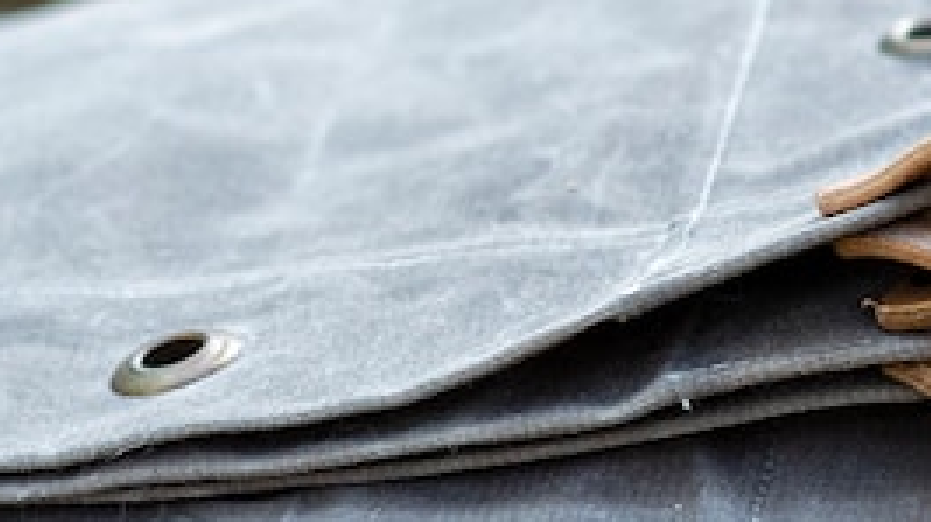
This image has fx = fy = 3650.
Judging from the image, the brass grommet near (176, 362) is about 0.017 m long.
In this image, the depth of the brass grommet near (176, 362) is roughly 0.453 m.
